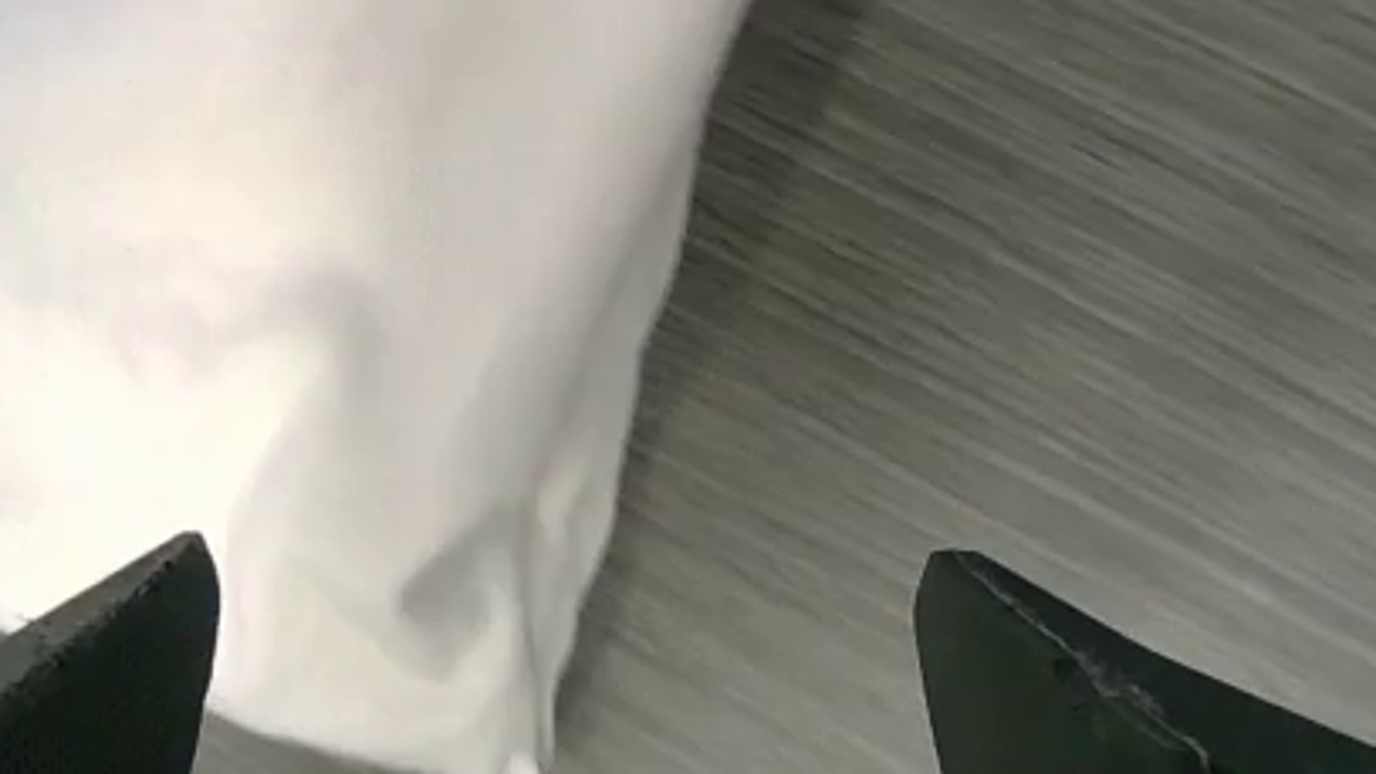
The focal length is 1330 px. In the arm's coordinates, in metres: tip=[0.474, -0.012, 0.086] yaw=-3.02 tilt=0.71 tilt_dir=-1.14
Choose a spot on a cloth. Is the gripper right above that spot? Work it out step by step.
Cloth: at (120, 52)
Where the gripper would land: (695, 435)
Offset right in the picture ≈ -0.084 m
Offset up in the picture ≈ 0.061 m
Picture right, in the arm's axes = (cos(yaw), sin(yaw)) = (cos(-3.02), sin(-3.02)) = (-0.993, -0.121)
Picture up, in the arm's axes = (-sin(yaw), cos(yaw)) = (0.121, -0.993)
Move = offset right × picture right + offset up × picture up = -0.084 × (-0.993, -0.121) + 0.061 × (0.121, -0.993) = (0.091, -0.050) m
New position = tip + move = (0.474, -0.012) + (0.091, -0.050) = (0.565, -0.062) m
Length of the move = √(0.091² + (-0.050)²) = 0.104 m
Lined up (within 0.02 m)? 0.104 ≥ 0.02, so no
